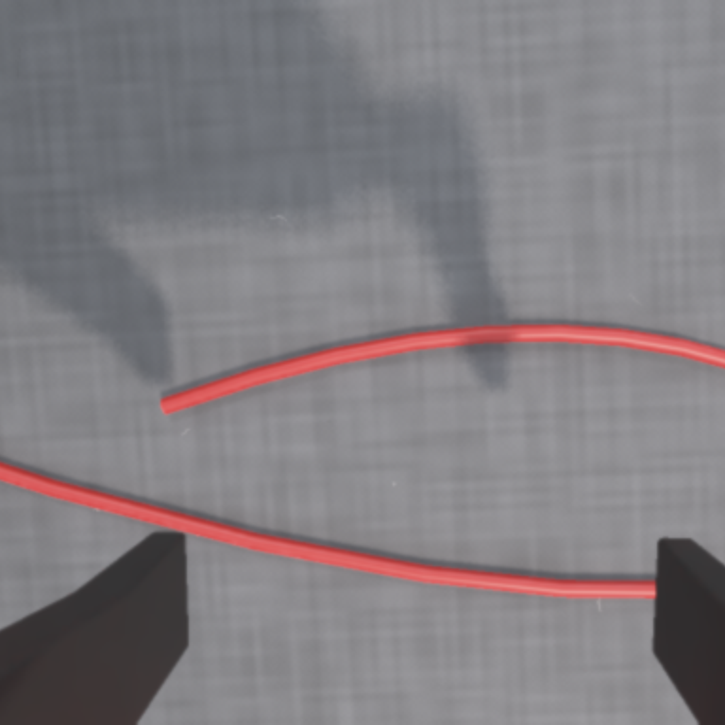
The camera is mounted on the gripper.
- What distance along the pointing axis separates the jaws from the point at (280, 261)?
- ~0.076 meters
- How far is it from the fingertips to the point at (535, 204)?
- ~0.112 meters
- Report the depth value at the point at (459, 12).
- ~0.184 meters
- How far to the side of the end effector does the point at (459, 12) lie?
- Right by 0.010 meters
- gripper axis vs the point at (280, 261): inside 0.03 meters? True or false?
- False
